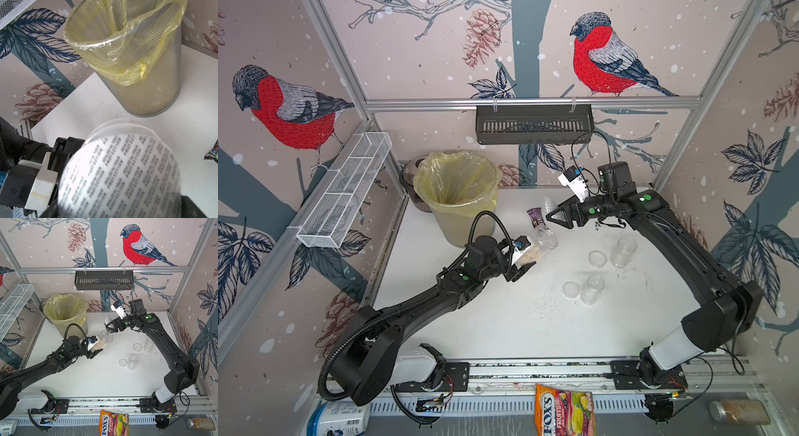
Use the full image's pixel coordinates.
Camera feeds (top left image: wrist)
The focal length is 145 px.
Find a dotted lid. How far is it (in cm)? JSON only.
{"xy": [118, 191], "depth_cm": 7.3}
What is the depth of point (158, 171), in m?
0.079
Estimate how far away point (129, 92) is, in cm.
37.0
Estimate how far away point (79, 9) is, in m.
0.365
